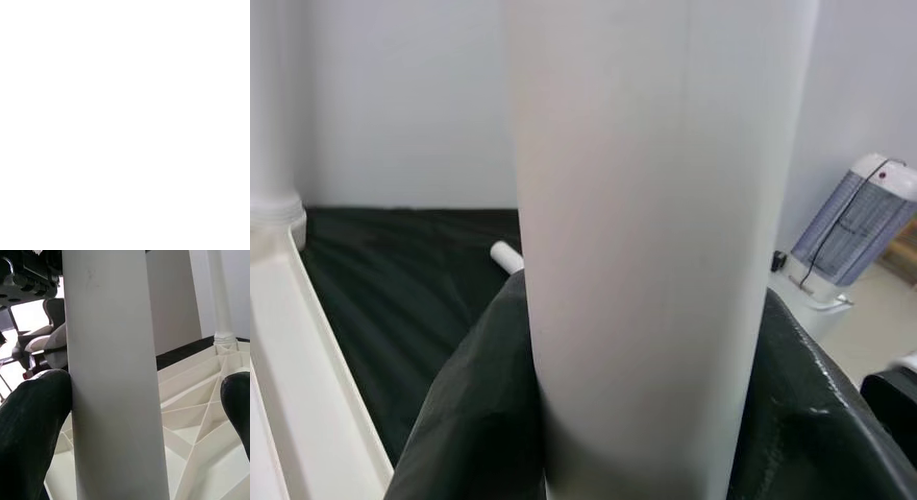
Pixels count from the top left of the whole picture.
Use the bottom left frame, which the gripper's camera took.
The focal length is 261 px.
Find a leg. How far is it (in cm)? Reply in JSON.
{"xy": [114, 369], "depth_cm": 8.7}
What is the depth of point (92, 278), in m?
0.091
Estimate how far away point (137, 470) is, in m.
0.083
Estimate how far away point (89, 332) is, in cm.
9.1
